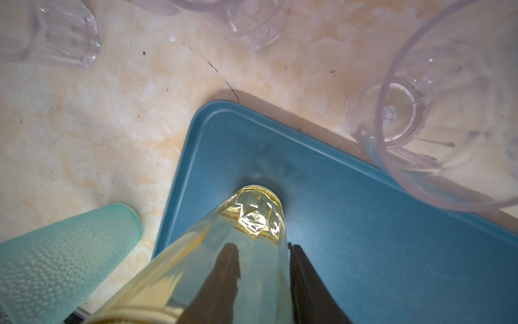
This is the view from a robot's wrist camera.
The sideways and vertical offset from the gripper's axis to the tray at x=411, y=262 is 144mm to the right and 73mm down.
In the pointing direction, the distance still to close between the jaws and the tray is 54mm.
